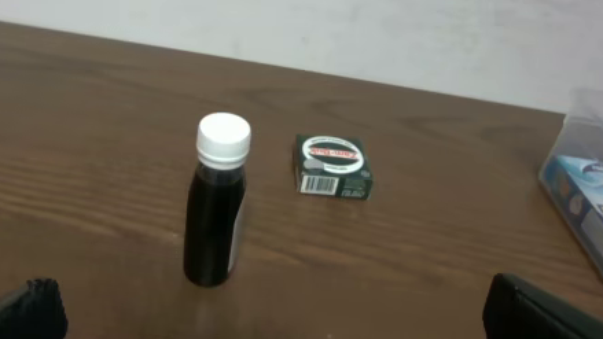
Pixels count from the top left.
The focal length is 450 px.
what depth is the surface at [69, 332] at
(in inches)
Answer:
around 9.8 in
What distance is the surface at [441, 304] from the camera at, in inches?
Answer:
around 12.8 in
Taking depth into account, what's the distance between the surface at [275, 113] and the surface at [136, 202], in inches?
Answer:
around 8.1 in
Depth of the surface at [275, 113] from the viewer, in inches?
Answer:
around 19.6 in
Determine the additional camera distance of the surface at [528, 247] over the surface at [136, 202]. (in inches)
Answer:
around 2.1 in
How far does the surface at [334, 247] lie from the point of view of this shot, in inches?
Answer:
around 13.7 in
